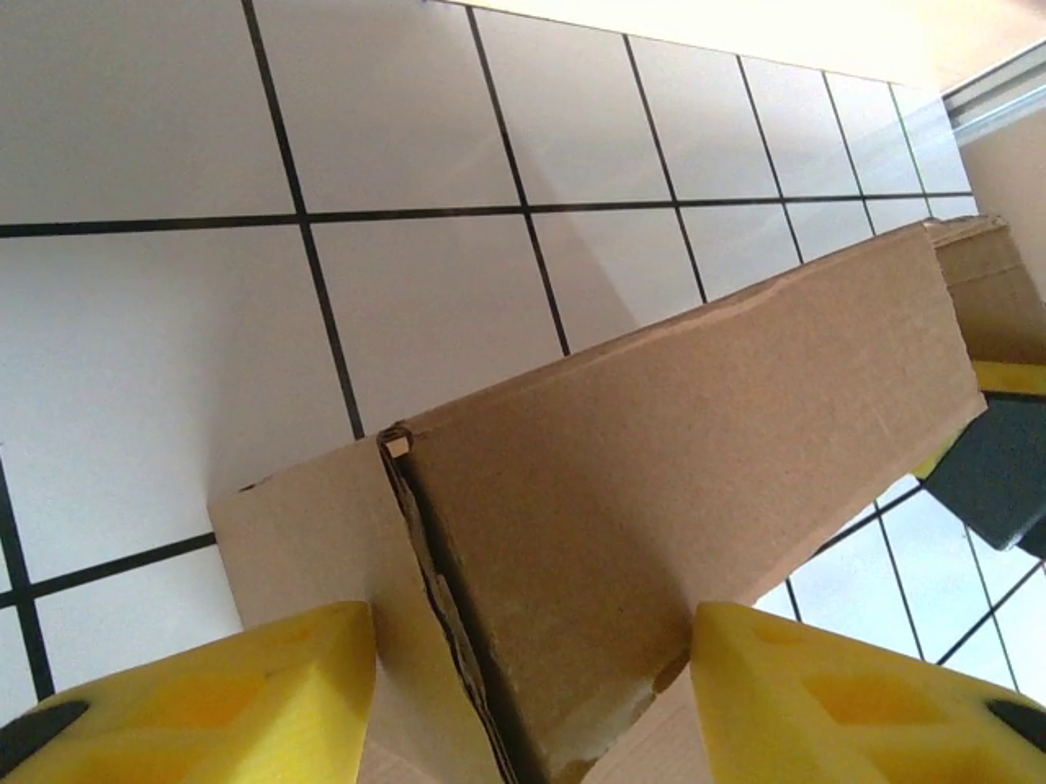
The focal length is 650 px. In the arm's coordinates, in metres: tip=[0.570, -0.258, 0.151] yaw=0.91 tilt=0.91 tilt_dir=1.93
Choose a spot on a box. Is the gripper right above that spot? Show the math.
Box: pixel (535, 531)
Going straight down, the gripper lands at: (529, 630)
Error right in the image ~ -0.008 m
Error up in the image ~ 0.013 m
Image right, in the arm's axes = (cos(yaw), sin(yaw)) = (cos(0.91), sin(0.91)) = (0.614, 0.790)
Image up, in the arm's axes = (-sin(yaw), cos(yaw)) = (-0.790, 0.614)
Move = error right * image right + error up * image up = -0.008 * (0.614, 0.790) + 0.013 * (-0.790, 0.614) = (-0.015, 0.002) m
New position = tip + move = (0.570, -0.258) + (-0.015, 0.002) = (0.555, -0.256) m
Length of the move = sqrt((-0.015)**2 + 0.002**2) = 0.015 m
Lined up (within 0.02 m)? 0.015 < 0.02, so yes
